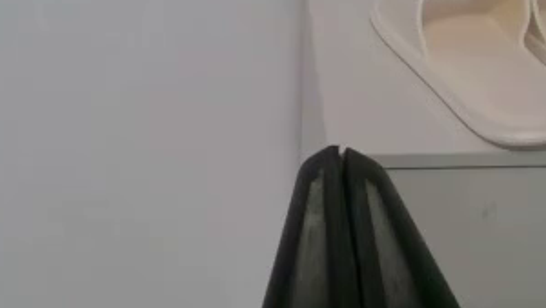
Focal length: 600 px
camera proximity the surface at (164, 281) vs the surface at (248, 106)	the surface at (248, 106)
Euclidean distance the surface at (53, 66) to the surface at (514, 277)	0.403 metres
d(the surface at (164, 281), the surface at (448, 17))	0.457 metres
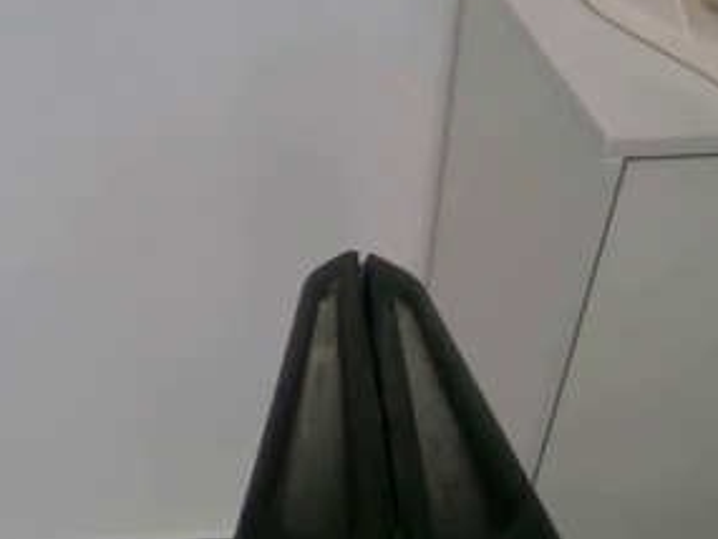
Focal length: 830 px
camera proximity the surface at (434, 164) vs the surface at (132, 482)	the surface at (434, 164)
Euclidean distance the surface at (132, 482) to the surface at (621, 56)	0.586 metres
d(the surface at (459, 84), the surface at (406, 44))	0.045 metres
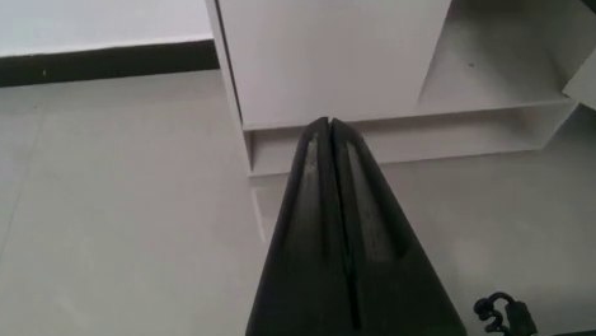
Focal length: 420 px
camera proximity the surface at (489, 96) vs the surface at (50, 78)	the surface at (489, 96)
Euclidean distance the surface at (61, 325) to the surface at (431, 35)	0.531 metres
d(the surface at (489, 96), the surface at (531, 49))	0.104 metres
